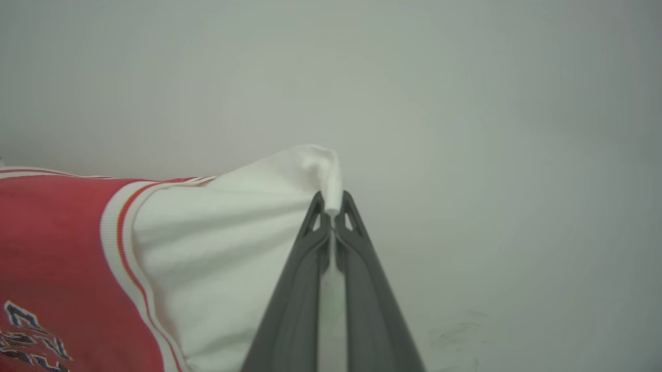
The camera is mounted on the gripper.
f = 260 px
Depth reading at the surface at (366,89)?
28.9 centimetres
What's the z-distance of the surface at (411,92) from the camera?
28.6 centimetres
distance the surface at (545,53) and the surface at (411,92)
14.5 centimetres
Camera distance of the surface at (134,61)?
28.7 centimetres
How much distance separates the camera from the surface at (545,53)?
26.0 centimetres
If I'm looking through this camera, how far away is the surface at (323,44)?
27.9 centimetres
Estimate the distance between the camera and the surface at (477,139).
29.1 centimetres
